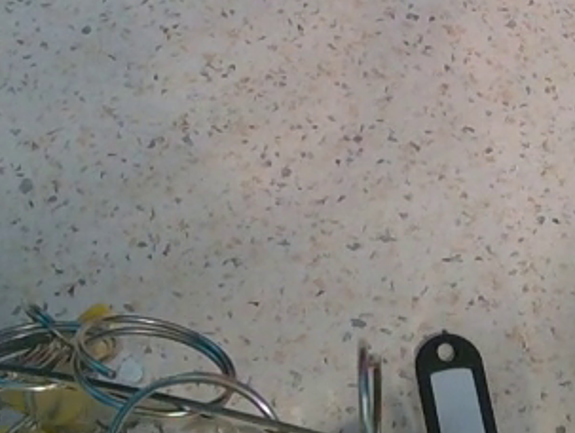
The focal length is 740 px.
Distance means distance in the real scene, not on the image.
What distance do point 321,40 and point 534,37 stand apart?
8.5 cm

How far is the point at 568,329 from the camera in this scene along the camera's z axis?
0.24 m

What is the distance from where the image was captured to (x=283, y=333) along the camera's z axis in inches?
9.38

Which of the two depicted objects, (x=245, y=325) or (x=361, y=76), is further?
(x=361, y=76)

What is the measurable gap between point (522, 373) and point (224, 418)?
0.10 meters

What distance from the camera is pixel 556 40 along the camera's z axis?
0.29 m

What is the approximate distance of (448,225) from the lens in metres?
0.26

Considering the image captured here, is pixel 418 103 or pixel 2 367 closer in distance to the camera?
pixel 2 367

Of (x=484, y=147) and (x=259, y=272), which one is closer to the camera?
(x=259, y=272)

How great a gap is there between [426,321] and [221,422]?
0.07 meters

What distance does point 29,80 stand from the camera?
0.872ft

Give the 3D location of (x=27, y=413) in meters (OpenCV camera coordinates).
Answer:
(-0.075, 0.057, 0.223)

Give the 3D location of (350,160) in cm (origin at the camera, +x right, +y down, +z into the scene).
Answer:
(2.3, -2.0, 26.2)

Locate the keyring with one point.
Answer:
(369, 395)

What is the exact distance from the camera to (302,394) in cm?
23.2

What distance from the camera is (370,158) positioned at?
0.861ft

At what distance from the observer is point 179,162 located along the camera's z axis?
10.14 inches

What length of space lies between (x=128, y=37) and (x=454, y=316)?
0.15 meters
